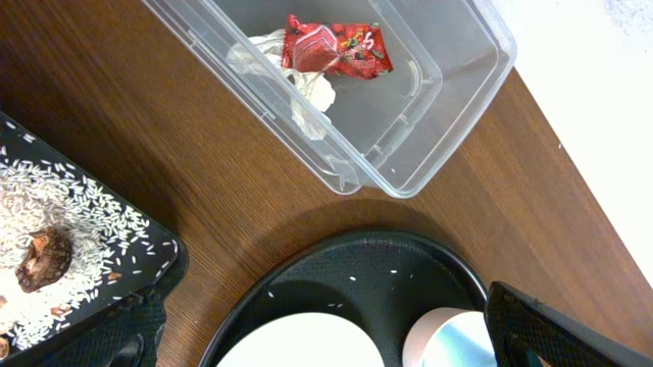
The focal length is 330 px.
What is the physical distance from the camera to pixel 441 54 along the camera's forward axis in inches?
13.86

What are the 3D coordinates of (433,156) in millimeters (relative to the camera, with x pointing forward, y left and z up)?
(270, -86, 23)

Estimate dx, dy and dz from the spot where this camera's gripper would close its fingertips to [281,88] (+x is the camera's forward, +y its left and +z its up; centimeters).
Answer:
(14.0, 3.2, 10.2)

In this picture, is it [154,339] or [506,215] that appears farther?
[506,215]

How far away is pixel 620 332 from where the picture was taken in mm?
524

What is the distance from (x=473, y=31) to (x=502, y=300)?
0.944 feet

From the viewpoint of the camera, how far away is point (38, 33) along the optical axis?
250mm

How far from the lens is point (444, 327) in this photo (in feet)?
1.115

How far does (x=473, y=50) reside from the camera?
1.034 feet

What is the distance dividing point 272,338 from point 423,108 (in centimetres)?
28.2

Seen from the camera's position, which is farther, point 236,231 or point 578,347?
point 236,231

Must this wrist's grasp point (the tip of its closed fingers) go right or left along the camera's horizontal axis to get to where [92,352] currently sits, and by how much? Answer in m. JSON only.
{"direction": "left", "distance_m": 0.048}

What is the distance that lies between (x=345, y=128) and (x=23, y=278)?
0.948ft

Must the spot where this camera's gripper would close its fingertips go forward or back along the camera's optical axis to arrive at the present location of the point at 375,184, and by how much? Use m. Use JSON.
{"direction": "forward", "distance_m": 0.157}

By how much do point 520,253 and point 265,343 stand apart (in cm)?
35.0

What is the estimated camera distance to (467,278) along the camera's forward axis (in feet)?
1.268

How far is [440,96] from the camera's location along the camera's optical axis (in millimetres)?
353

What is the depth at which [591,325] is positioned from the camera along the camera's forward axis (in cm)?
49.9

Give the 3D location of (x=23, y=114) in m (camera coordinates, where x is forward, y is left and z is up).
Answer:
(0.248, 0.230, 0.053)

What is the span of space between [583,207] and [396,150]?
0.358 metres

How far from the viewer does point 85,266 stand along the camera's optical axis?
25.7 cm

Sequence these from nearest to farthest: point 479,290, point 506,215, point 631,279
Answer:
point 479,290, point 506,215, point 631,279

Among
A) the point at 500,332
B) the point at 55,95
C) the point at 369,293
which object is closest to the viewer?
the point at 500,332

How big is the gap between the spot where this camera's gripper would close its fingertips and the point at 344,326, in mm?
260

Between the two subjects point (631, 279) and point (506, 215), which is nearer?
point (506, 215)

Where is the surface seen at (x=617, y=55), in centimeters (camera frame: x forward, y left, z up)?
(45.2, -39.9, 17.8)

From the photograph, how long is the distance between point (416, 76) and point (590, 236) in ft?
1.246
